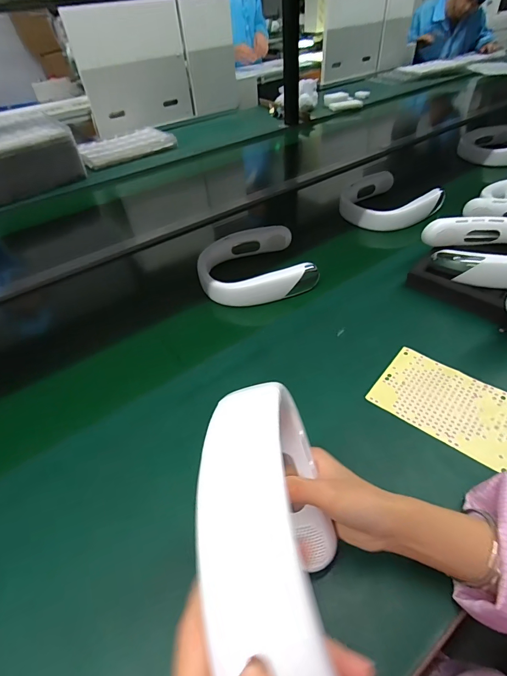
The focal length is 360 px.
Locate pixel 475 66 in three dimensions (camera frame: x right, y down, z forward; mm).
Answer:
(1149, -1407, 1844)

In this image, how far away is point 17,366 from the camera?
5.872ft

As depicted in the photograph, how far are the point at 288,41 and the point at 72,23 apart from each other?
72.1 cm

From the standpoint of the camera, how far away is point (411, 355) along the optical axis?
505 mm

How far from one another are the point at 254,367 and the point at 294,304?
147 mm

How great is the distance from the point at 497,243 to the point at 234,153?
4.405 feet

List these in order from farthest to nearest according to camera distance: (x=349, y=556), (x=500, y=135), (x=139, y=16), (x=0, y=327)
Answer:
1. (x=0, y=327)
2. (x=139, y=16)
3. (x=500, y=135)
4. (x=349, y=556)

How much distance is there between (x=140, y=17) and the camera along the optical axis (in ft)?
4.128

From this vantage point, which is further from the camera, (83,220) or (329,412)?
(83,220)

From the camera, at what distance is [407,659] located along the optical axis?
28.8 centimetres

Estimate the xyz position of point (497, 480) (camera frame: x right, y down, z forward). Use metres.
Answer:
(0.230, 0.134, 0.337)

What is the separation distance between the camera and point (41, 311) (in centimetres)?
179.7

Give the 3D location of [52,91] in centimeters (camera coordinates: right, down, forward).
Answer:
(-117.1, -143.7, 208.0)

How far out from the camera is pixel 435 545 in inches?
11.46

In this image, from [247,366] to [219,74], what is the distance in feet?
4.976

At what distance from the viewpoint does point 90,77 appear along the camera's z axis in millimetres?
1269

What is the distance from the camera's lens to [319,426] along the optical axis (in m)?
0.449

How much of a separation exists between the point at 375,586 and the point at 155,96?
169.1cm

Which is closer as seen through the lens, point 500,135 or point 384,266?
point 384,266

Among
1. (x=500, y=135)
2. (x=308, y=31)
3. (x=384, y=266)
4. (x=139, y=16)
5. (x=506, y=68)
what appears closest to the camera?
(x=384, y=266)

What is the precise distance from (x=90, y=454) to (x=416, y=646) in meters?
0.403

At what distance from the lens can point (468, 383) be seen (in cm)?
46.6
